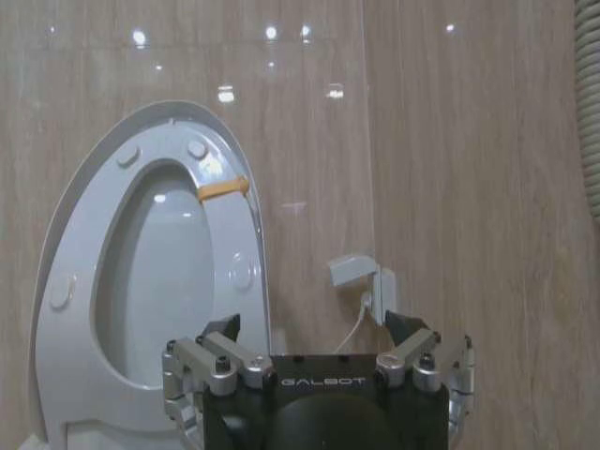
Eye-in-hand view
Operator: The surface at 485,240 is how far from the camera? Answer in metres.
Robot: about 0.41 metres
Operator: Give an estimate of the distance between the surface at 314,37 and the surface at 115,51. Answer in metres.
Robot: about 0.57 metres
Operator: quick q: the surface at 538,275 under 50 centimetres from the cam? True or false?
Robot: true
